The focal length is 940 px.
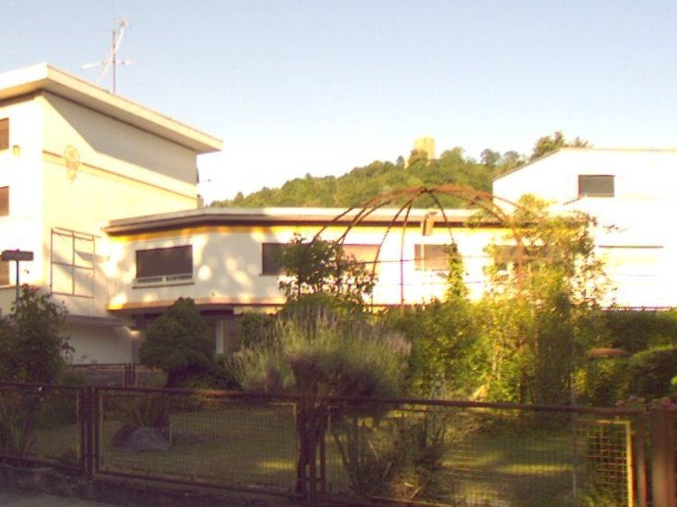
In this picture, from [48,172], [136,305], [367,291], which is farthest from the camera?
[136,305]

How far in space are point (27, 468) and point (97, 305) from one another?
28594mm

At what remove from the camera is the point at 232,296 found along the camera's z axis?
37990 mm

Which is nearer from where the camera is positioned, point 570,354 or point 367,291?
point 570,354

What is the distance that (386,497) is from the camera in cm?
791

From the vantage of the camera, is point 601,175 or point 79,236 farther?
point 601,175

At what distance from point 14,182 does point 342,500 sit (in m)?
31.8

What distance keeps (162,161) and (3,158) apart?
9269mm

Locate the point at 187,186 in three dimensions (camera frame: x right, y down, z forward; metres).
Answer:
(-7.42, -3.29, 46.78)

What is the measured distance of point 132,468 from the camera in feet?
35.5

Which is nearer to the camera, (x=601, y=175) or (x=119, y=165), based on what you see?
(x=119, y=165)

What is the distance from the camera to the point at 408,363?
26.8ft

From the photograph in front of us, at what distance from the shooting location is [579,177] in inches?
1757

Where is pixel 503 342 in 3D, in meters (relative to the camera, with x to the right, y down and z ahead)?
(2.23, 1.25, 14.33)

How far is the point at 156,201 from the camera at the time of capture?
43975 mm

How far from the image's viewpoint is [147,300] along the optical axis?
38.9 meters

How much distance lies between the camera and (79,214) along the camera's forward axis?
126 ft

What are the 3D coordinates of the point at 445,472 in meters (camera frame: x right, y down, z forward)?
(0.85, 1.76, 8.13)

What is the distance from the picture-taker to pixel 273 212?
3832cm

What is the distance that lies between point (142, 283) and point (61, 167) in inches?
225

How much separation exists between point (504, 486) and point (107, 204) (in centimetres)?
3360

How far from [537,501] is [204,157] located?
41862 millimetres

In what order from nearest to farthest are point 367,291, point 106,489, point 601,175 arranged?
1. point 106,489
2. point 367,291
3. point 601,175
